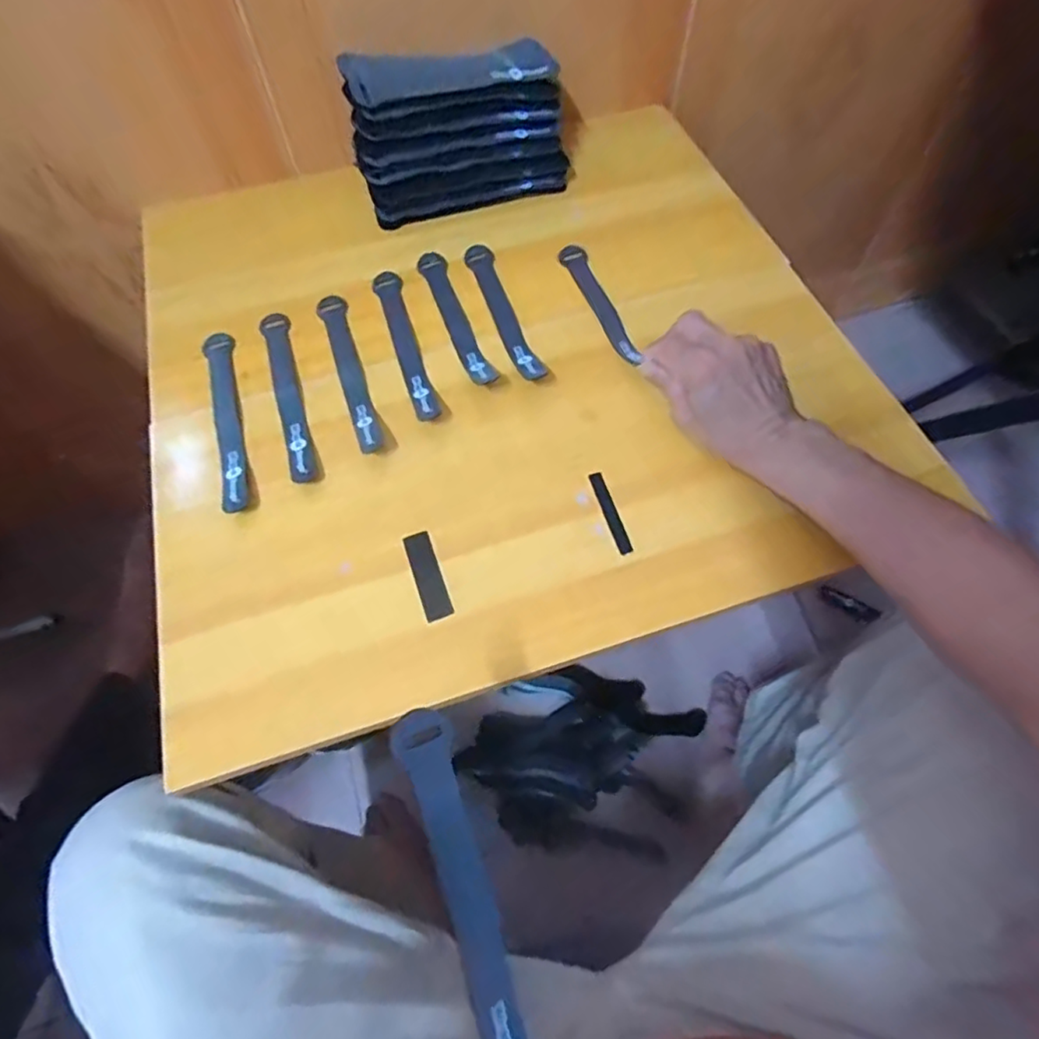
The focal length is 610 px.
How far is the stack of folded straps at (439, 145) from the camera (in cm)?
59.7
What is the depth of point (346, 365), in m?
0.515
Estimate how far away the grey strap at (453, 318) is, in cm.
54.8
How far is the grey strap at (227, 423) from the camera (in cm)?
50.6
